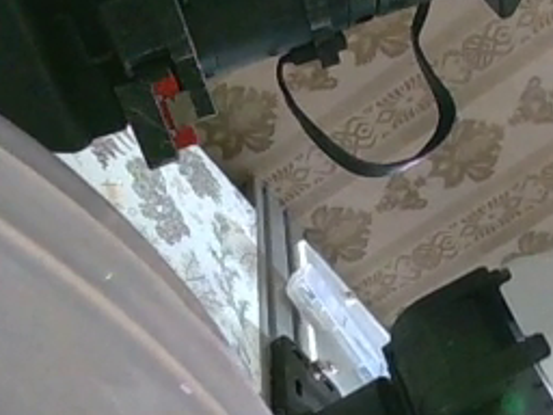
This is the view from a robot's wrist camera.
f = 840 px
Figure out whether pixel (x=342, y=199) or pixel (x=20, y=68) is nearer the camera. pixel (x=20, y=68)
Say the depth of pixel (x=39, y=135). 0.234 m
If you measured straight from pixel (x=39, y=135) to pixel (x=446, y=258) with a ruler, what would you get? 0.599 m
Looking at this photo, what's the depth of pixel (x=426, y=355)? 0.422 m
